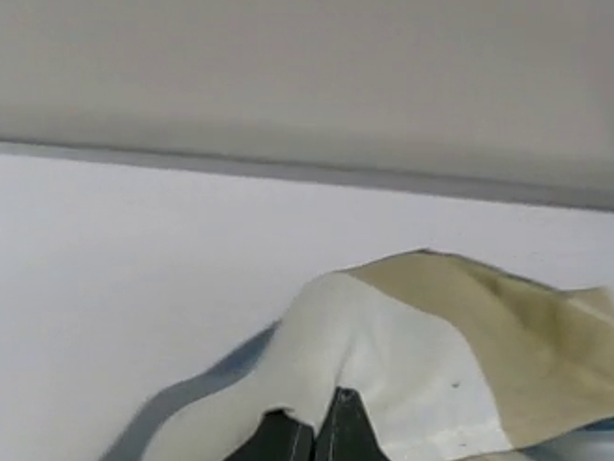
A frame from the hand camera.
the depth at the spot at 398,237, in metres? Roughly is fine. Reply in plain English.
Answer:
The estimated depth of the spot at 398,237 from the camera is 0.76 metres.
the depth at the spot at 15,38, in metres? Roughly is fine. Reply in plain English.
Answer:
The estimated depth of the spot at 15,38 from the camera is 0.51 metres.
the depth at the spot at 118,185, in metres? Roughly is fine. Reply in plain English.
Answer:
The estimated depth of the spot at 118,185 from the camera is 0.65 metres.
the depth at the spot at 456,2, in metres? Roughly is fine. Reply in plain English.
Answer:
The estimated depth of the spot at 456,2 from the camera is 0.55 metres.
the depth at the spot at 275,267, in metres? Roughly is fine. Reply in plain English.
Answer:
The estimated depth of the spot at 275,267 from the camera is 0.68 metres.
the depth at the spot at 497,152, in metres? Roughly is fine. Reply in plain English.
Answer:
The estimated depth of the spot at 497,152 from the camera is 0.79 metres.
